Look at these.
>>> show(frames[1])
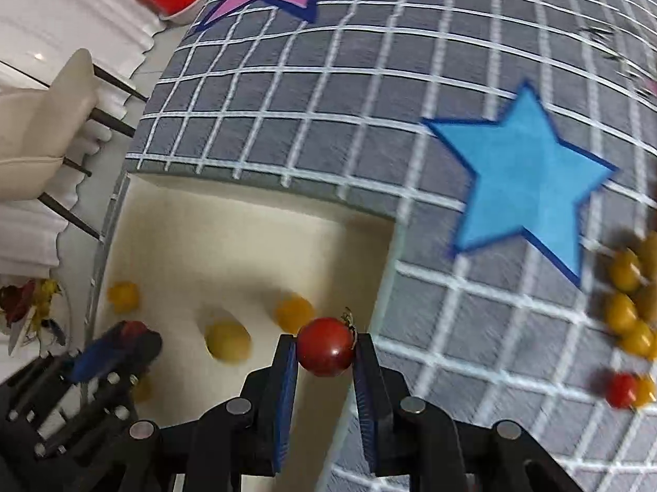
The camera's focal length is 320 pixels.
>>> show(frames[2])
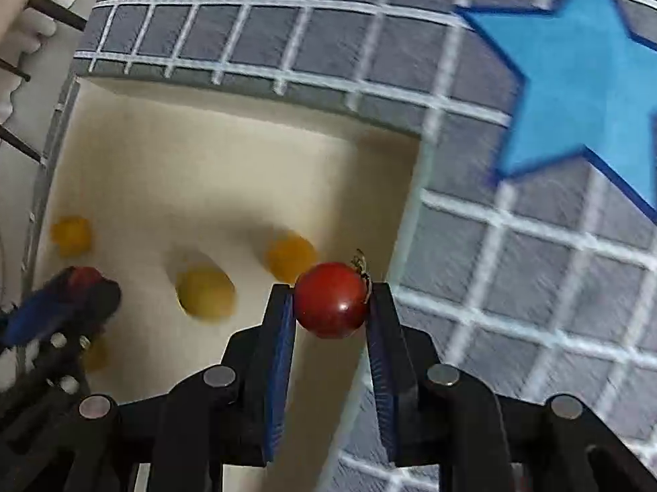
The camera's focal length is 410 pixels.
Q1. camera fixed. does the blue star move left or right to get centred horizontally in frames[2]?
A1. Left.

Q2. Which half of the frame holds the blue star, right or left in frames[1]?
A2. Right.

